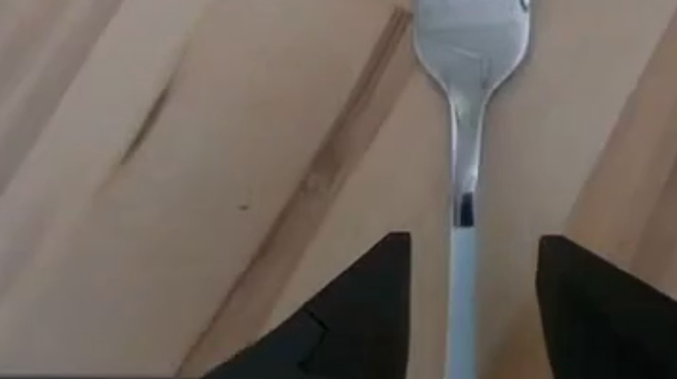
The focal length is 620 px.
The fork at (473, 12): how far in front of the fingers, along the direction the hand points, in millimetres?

About 40 millimetres.

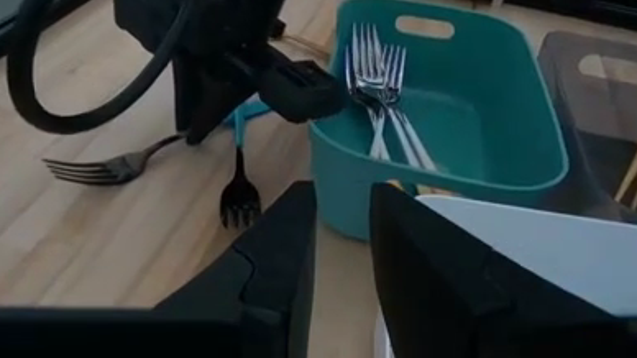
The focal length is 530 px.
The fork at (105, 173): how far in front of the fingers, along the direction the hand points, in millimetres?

About 225 millimetres.

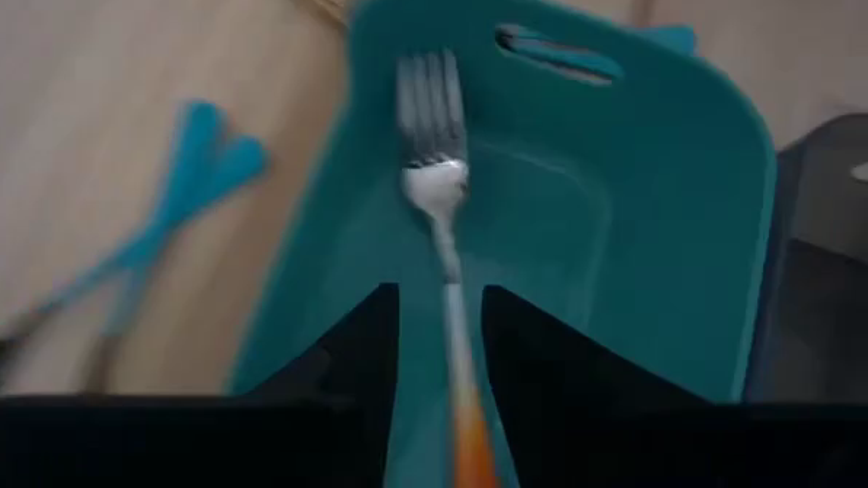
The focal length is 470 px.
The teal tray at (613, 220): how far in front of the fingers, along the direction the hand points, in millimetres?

About 104 millimetres.

